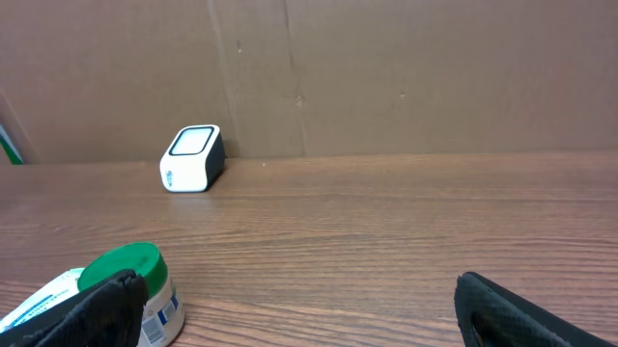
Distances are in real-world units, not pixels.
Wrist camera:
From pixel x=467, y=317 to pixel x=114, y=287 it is 9.7 cm.
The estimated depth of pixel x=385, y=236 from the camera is 39.4 cm.
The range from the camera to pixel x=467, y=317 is 8.8 cm.
